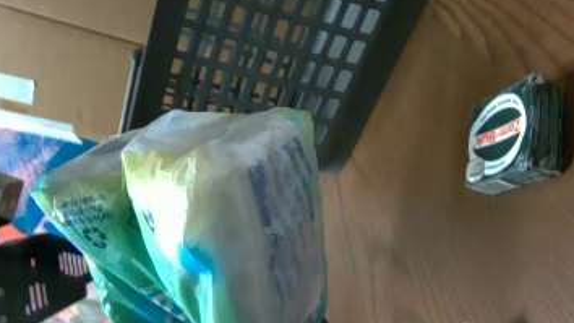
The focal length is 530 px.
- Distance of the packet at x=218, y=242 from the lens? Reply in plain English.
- The camera sees the packet at x=218, y=242 at a depth of 75 mm.
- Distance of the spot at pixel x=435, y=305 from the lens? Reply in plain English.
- The camera sees the spot at pixel x=435, y=305 at a depth of 413 mm.
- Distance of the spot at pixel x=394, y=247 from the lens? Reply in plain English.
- The camera sees the spot at pixel x=394, y=247 at a depth of 496 mm.
